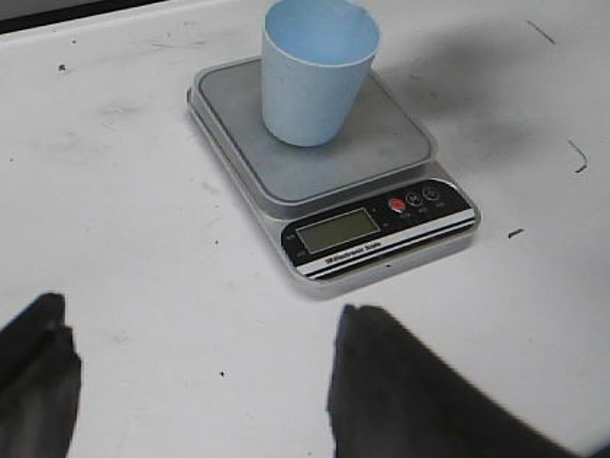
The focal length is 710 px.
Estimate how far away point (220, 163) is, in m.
0.533
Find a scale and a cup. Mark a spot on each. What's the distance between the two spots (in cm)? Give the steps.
Scale: at (358, 209), depth ≈ 48.2 cm
Cup: at (320, 36), depth ≈ 48.3 cm
Offset in the image plane ≈ 12.0 cm
Depth offset = 48.3 − 48.2 = 0.1 cm
Total distance = √(offset in the image plane² + depth offset²) = √(12.0² + 0.1²) = 12.0 cm
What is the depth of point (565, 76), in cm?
63.5
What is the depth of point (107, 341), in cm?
42.8
